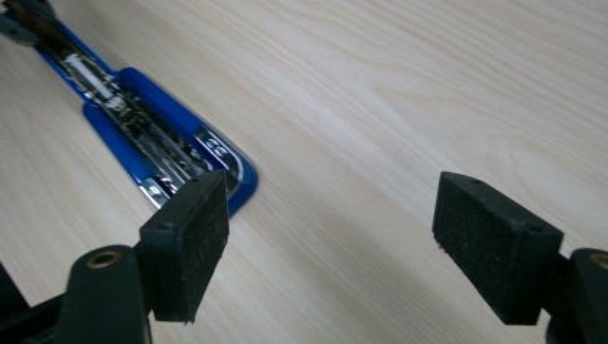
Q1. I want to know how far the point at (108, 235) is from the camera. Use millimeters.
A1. I'd say 193 millimeters.

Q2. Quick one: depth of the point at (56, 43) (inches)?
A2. About 8.0 inches.

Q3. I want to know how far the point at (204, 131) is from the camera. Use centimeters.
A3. 19.3 centimeters from the camera.

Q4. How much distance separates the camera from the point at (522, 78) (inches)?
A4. The point at (522, 78) sits about 7.7 inches away.

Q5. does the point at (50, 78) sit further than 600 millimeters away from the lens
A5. No

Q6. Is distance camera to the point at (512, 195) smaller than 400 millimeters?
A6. Yes

